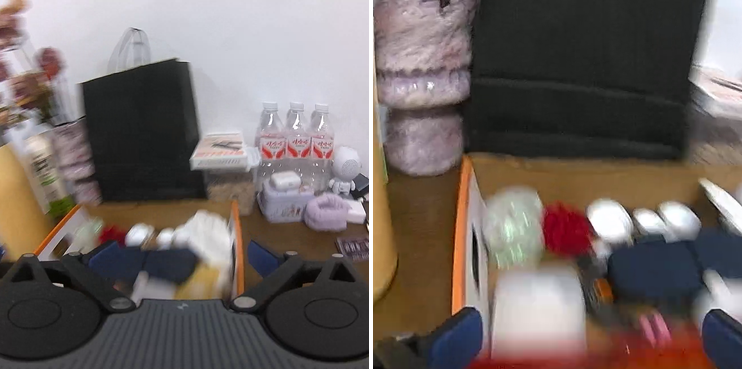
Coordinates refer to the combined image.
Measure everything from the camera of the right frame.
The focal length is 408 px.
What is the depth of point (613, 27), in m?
0.40
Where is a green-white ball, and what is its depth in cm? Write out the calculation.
Position in the image: (514, 231)
Edges: (484, 228), (541, 228)
Apparent size = 541 − 484 = 57 px
Real size ≈ 4.7 cm
Depth = focal length × real size ÷ apparent size = 408 × 4.7 ÷ 57 = 33.6 cm
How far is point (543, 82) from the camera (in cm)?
42.3
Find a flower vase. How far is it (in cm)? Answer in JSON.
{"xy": [423, 69], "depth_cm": 37.5}
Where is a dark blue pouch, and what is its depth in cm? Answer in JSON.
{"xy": [658, 272], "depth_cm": 31.9}
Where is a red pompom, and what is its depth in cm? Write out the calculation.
Position in the image: (564, 229)
Edges: (567, 205), (567, 258)
Apparent size = 258 − 205 = 53 px
Real size ≈ 4.8 cm
Depth = focal length × real size ÷ apparent size = 408 × 4.8 ÷ 53 = 37.0 cm
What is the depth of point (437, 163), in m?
0.46
